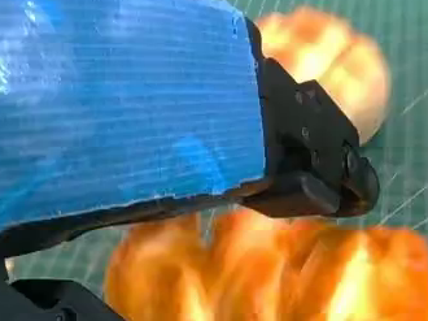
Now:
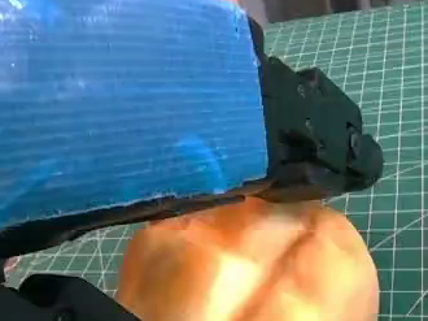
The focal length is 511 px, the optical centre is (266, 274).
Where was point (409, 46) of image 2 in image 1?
out of view
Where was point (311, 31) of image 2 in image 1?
out of view
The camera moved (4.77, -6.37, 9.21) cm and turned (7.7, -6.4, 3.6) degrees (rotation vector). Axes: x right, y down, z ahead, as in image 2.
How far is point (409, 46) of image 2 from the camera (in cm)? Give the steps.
Match in image 1: out of view, so can't triangulate
Estimated depth ≈ 27.2 cm
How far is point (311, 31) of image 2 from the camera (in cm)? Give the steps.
Match in image 1: out of view, so can't triangulate
Estimated depth ≈ 31.3 cm
